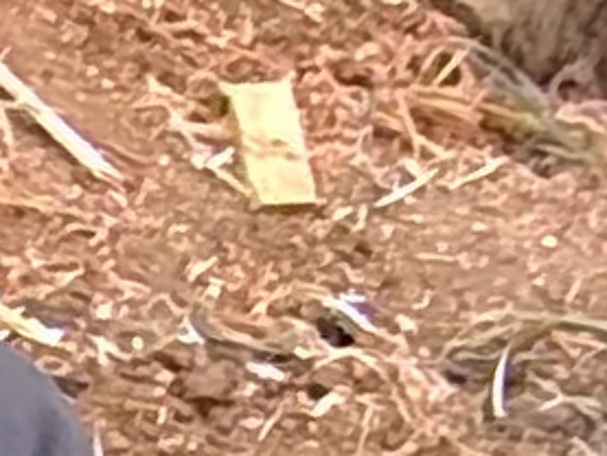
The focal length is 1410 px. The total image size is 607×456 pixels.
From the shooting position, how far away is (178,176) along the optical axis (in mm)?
758

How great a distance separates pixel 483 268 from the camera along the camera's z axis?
77.1 cm

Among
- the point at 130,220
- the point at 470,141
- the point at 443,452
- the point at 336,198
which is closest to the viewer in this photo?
the point at 443,452

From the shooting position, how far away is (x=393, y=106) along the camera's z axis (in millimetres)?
863

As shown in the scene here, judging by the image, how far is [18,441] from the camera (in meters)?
0.358

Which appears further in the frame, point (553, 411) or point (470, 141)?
point (470, 141)

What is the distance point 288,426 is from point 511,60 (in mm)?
374

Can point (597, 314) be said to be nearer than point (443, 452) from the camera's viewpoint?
No

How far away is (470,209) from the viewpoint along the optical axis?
0.813 meters

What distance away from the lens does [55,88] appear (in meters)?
0.779

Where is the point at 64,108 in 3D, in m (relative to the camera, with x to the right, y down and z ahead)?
(-0.131, -0.066, 0.772)

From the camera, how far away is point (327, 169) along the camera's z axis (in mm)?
804

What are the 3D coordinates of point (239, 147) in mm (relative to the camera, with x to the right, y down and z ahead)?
(-35, -44, 781)

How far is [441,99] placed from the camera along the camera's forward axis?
878 mm

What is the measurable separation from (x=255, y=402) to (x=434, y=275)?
166 millimetres

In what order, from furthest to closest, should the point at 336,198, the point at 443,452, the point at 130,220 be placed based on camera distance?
the point at 336,198
the point at 130,220
the point at 443,452

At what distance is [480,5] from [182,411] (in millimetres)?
407

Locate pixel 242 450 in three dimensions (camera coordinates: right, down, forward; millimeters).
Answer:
(-26, 96, 607)

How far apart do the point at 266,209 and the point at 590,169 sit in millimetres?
235

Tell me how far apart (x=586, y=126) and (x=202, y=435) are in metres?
0.416

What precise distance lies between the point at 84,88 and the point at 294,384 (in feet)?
0.784

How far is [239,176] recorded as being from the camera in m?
0.768

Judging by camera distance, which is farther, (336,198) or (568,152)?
(568,152)
